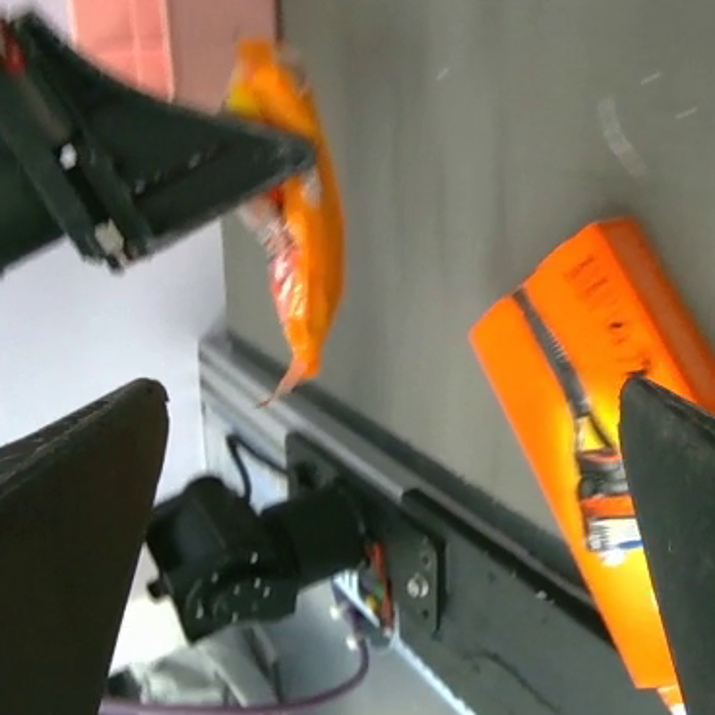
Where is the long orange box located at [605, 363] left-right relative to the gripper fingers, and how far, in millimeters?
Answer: right: 83 mm
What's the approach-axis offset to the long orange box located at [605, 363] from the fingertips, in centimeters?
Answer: 9.5 cm
